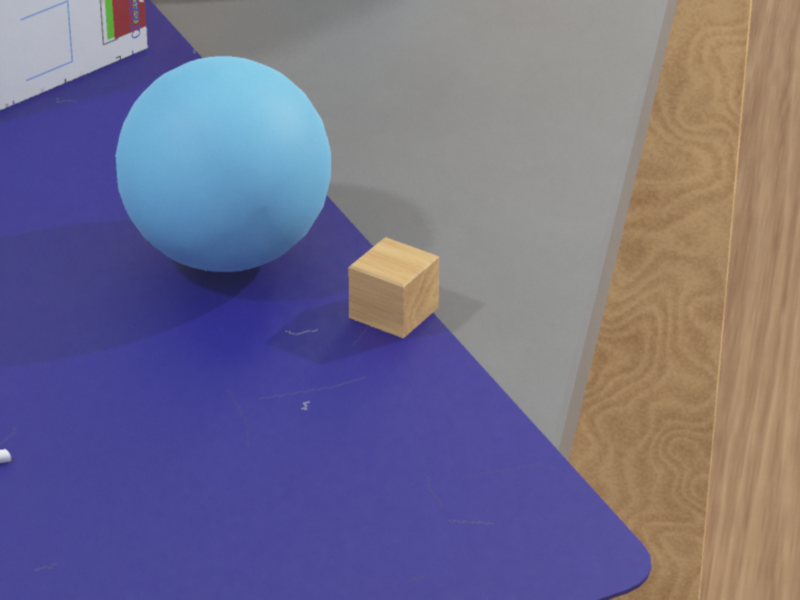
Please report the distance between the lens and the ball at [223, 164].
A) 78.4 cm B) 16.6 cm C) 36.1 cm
A
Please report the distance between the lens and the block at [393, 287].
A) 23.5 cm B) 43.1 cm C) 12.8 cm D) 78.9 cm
D
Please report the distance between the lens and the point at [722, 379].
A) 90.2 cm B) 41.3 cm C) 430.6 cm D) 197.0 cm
D
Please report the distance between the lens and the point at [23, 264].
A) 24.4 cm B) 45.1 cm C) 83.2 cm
C
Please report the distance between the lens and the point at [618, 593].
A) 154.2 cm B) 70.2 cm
B
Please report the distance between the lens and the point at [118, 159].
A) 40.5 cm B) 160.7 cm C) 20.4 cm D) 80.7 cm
D
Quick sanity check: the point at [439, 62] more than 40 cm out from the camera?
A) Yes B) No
A
